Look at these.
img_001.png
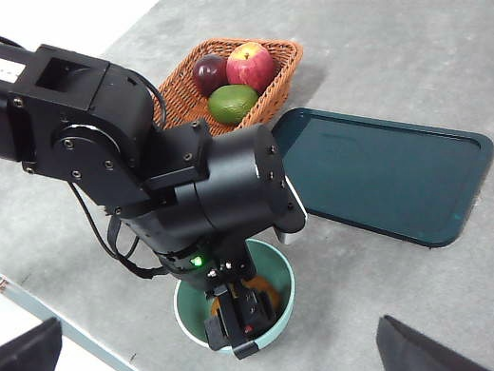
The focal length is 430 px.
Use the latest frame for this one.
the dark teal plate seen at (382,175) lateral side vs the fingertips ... Right
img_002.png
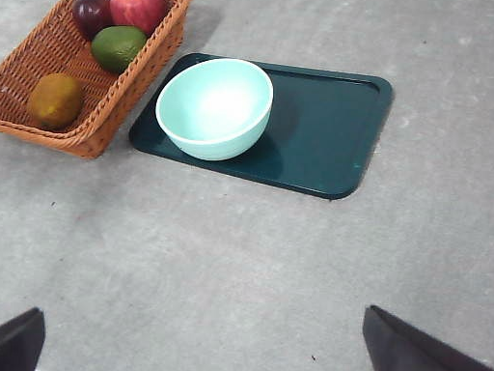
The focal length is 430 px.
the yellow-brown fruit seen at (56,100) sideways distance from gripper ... 170 mm to the left
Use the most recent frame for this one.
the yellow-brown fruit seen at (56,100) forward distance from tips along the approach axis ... 414 mm
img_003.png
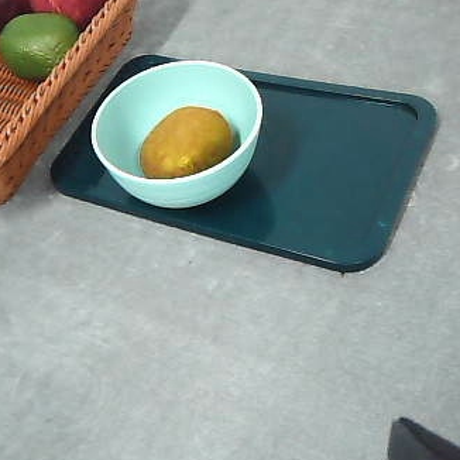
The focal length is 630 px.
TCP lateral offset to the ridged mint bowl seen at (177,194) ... 14 mm to the right
